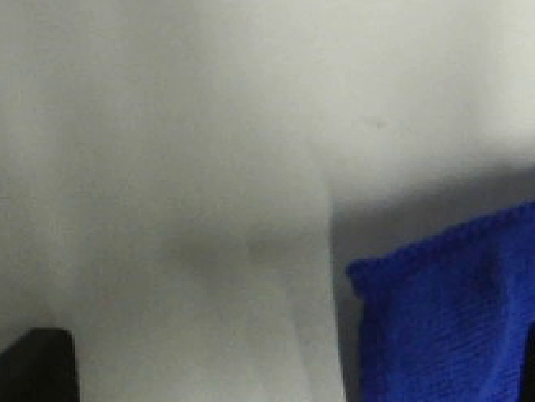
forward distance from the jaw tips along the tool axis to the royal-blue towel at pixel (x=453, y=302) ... 2 centimetres.
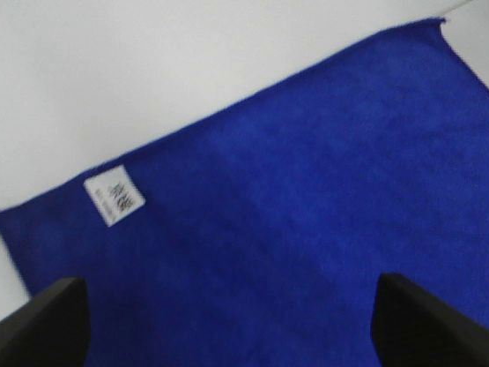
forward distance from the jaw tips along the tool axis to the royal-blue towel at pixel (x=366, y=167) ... 17 centimetres.
